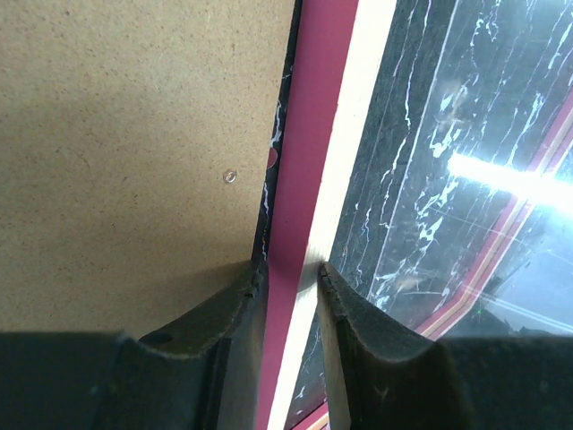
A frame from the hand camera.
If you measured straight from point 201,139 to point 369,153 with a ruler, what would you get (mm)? Straight line: 86 millimetres.
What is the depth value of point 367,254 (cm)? Around 22.0 centimetres.
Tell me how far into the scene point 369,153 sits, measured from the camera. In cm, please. I'd say 16.4 centimetres.
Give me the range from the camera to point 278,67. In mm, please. Point 278,67 sits about 102 millimetres away.
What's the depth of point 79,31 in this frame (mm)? Around 70 millimetres.
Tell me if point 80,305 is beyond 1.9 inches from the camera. yes
